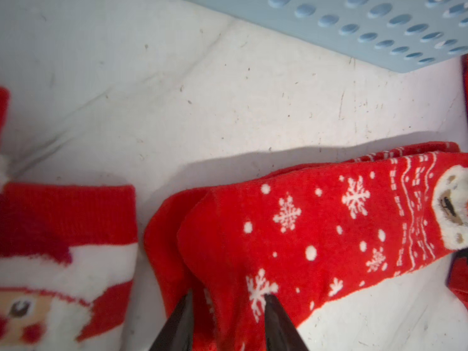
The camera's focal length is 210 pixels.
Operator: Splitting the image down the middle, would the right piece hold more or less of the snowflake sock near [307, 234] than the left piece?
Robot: more
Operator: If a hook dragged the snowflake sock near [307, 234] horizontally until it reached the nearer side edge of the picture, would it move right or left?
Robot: right
